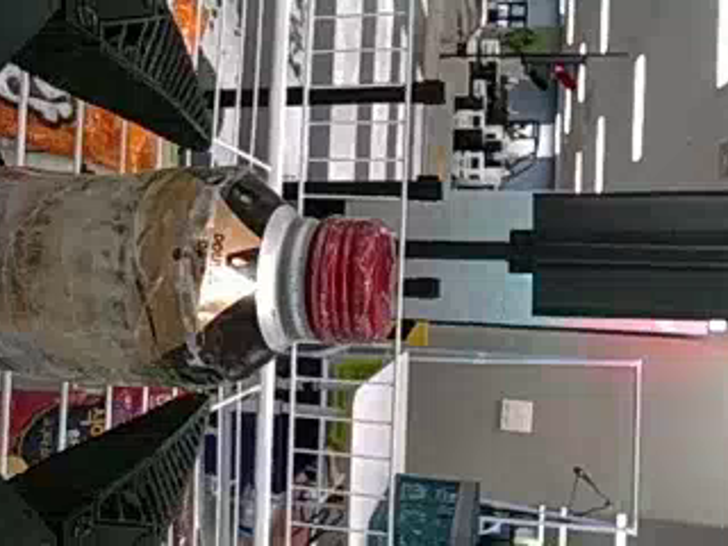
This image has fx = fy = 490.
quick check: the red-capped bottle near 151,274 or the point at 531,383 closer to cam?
red-capped bottle near 151,274

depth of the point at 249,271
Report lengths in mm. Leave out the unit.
125

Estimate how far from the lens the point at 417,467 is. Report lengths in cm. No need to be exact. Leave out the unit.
203

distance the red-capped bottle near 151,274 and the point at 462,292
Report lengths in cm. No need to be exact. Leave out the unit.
195

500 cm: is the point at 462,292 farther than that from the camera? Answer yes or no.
no

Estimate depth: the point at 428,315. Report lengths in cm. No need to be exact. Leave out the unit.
205

